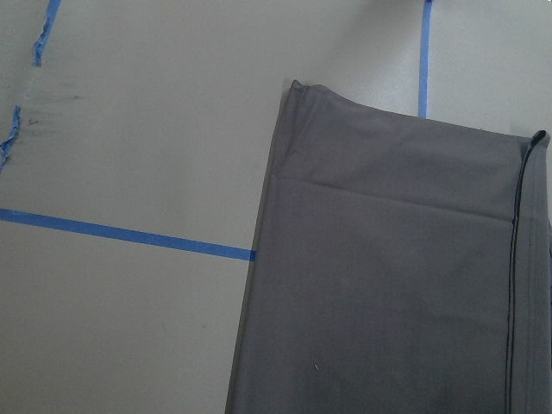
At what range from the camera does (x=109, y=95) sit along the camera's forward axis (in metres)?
0.387

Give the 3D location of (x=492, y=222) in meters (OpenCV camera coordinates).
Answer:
(0.230, 0.014, 0.426)

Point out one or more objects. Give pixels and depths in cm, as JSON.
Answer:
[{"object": "cloth", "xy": [388, 277], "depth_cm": 39.0}]

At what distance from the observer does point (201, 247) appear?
0.366 m

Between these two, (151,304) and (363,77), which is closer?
(151,304)

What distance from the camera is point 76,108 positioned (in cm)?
37.8

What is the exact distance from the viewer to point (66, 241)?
34.7 centimetres

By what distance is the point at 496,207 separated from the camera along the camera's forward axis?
0.431m

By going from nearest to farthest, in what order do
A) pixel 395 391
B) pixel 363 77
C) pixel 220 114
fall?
pixel 395 391 → pixel 220 114 → pixel 363 77

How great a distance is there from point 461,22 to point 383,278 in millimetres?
336

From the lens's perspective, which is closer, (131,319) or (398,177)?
(131,319)

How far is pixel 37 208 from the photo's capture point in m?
0.349

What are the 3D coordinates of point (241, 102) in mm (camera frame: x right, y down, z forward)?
(-35, -110, 410)

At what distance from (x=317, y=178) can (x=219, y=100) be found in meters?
0.127

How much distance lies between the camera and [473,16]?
19.53 inches

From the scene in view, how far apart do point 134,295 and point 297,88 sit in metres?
0.260

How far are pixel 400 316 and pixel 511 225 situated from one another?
6.48 inches

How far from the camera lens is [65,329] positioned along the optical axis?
1.081ft
